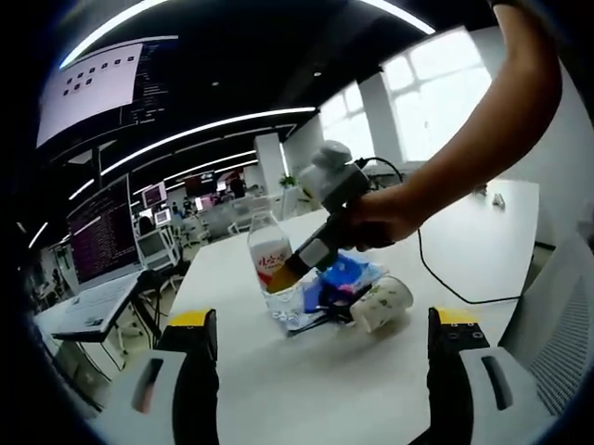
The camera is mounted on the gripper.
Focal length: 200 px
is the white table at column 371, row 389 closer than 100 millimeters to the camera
No
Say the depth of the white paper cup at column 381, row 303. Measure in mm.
Approximately 259 millimeters
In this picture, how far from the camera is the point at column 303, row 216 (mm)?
Approximately 1220 millimeters
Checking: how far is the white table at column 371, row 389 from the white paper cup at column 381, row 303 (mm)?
Approximately 126 millimeters
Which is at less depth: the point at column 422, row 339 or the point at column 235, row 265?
The point at column 422, row 339
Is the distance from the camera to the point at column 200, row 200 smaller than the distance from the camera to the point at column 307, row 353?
No
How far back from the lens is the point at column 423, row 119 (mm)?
Approximately 2184 millimeters
